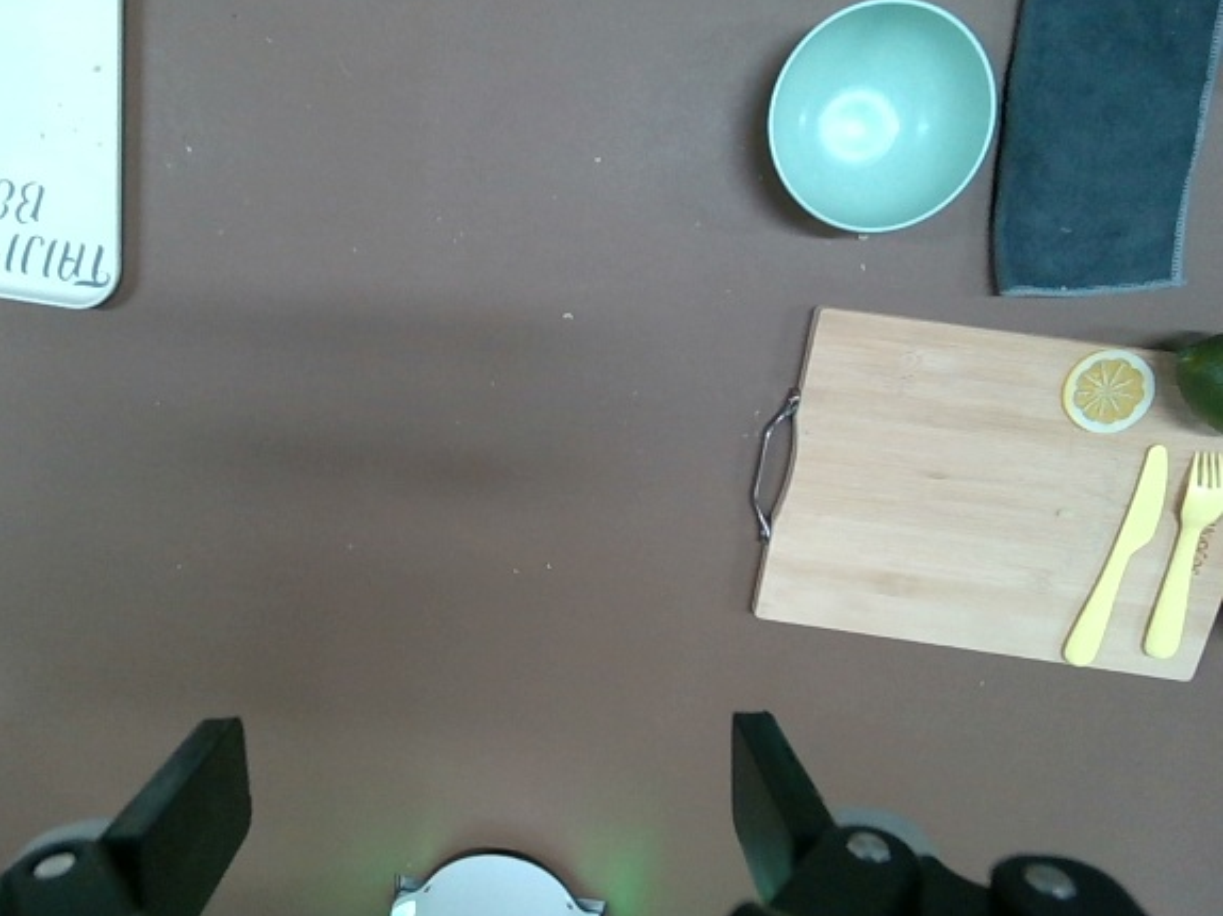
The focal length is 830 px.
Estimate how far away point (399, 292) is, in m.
0.60
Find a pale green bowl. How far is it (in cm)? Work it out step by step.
Pixel: (885, 99)
Edge pixels: (770, 115), (996, 115)
Apparent span = 996 - 770 = 226 px
Real span ≈ 13.1 cm
Distance = focal length * real span / apparent span = 830 * 13.1 / 226 = 48.1 cm
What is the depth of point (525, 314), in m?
0.59
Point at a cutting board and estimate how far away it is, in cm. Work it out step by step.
Pixel: (951, 514)
Edge pixels: (980, 651), (1027, 335)
Apparent span = sqrt((1027 - 980)^2 + (651 - 335)^2) = 319 px
Real span ≈ 23.9 cm
Distance = focal length * real span / apparent span = 830 * 23.9 / 319 = 62.2 cm
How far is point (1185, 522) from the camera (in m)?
0.58
